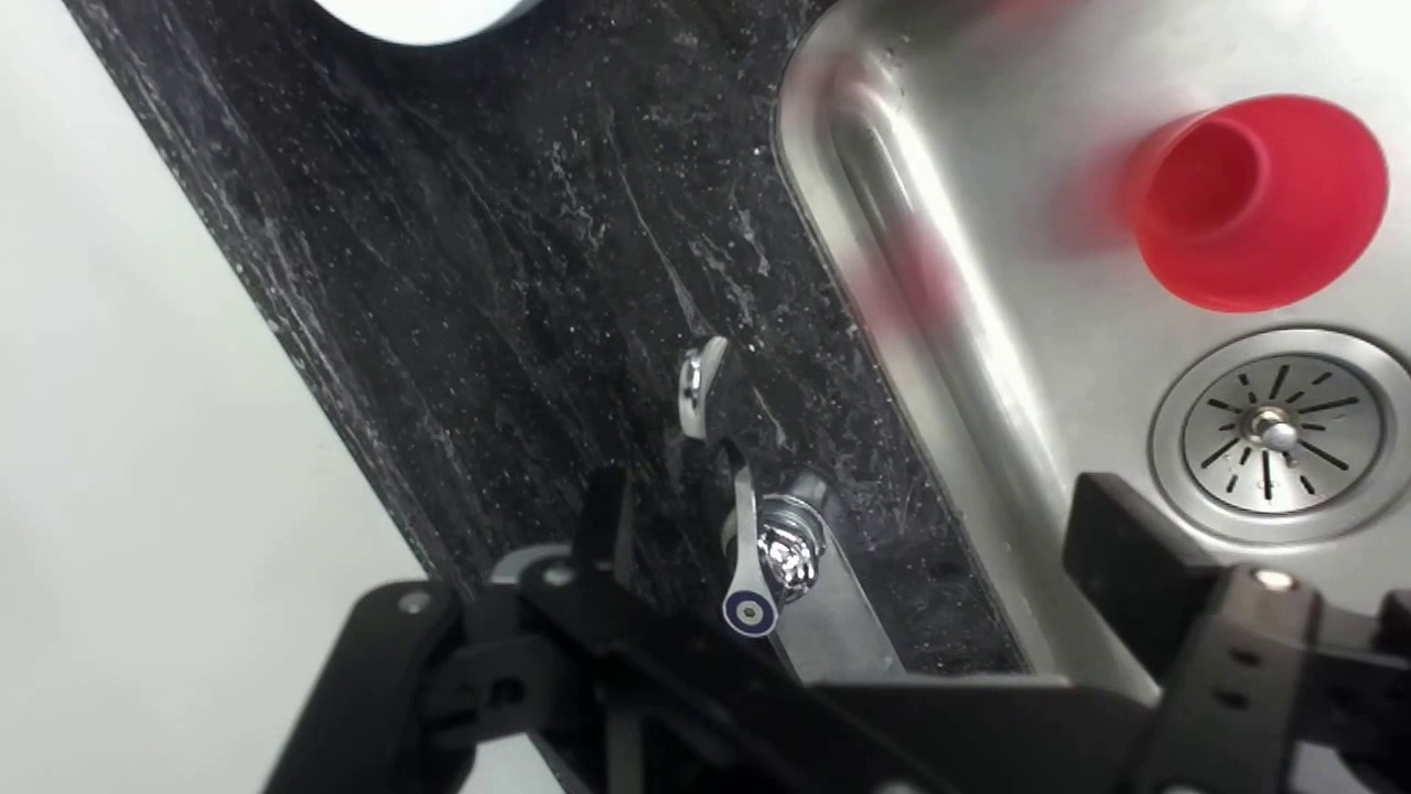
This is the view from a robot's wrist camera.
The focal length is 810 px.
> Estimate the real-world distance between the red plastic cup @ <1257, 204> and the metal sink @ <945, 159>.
5.3 inches
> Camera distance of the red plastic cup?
14.0 inches
